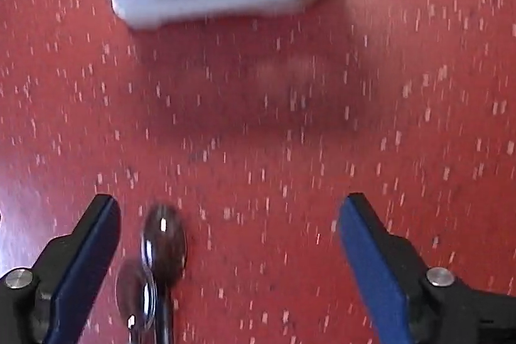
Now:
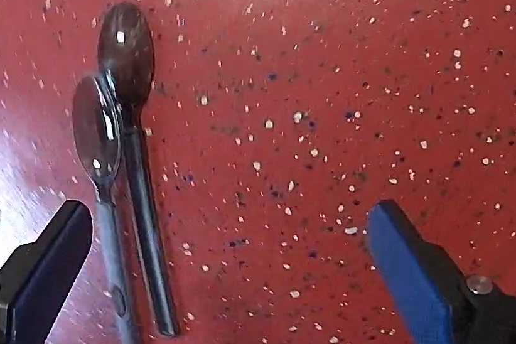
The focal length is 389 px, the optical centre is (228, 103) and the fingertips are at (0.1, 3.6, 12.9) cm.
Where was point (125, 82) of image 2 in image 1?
[161, 264]
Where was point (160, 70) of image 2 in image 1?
[190, 263]
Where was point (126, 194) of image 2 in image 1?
[150, 340]
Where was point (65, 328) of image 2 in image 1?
out of view
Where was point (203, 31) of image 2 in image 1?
[227, 243]
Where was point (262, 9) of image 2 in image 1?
[273, 240]
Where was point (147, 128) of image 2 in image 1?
[175, 300]
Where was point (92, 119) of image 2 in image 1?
[132, 288]
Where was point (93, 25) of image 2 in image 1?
[140, 213]
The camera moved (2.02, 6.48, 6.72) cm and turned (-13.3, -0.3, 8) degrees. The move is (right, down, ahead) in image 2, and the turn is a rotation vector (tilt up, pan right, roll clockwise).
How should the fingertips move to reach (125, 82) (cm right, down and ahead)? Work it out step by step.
Same point in image 1: (161, 264)
Lens distortion: too large to triangulate
Depth ≈ 18.1 cm
Right of the camera ≈ -5.0 cm
Down from the camera ≈ -1.0 cm
Offset = (right, down, depth) − fingertips = (-5.0, -1.0, 18.1) − (0.1, 3.6, 12.9) = (-5.1, -4.6, 5.2) cm
Between the fingers? no
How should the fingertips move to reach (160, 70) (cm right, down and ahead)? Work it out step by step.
Same point in image 1: (190, 263)
Lens distortion: too large to triangulate
Depth ≈ 18.2 cm
Right of the camera = (x − centre x) × depth ÷ focal length = (160 − 228) × 18.2 ÷ 389 = -3.2 cm
Down from the camera = (y − centre y) × depth ÷ focal length = (70 − 103) × 18.2 ÷ 389 = -1.5 cm
Offset = (right, down, depth) − fingertips = (-3.2, -1.5, 18.2) − (0.1, 3.6, 12.9) = (-3.3, -5.1, 5.3) cm
Between the fingers? no
